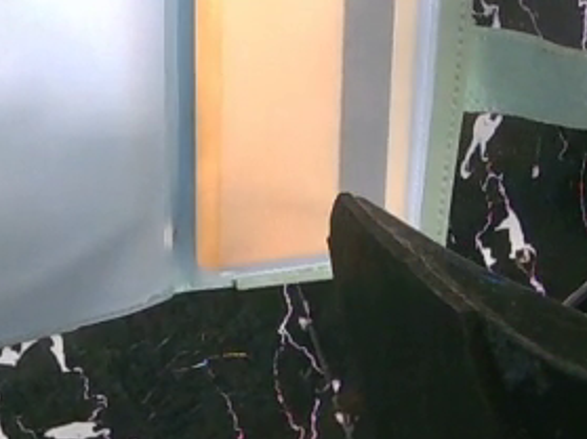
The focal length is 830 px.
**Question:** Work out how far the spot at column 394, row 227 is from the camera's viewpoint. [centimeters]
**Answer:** 12.8 centimeters

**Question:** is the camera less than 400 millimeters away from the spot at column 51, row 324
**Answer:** yes

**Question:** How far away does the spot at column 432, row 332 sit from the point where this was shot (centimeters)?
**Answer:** 10.2 centimeters

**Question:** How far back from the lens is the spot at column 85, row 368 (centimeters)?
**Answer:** 19.2 centimeters

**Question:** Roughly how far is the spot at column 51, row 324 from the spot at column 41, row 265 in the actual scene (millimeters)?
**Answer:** 17 millimeters

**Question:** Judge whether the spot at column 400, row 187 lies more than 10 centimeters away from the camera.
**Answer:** yes

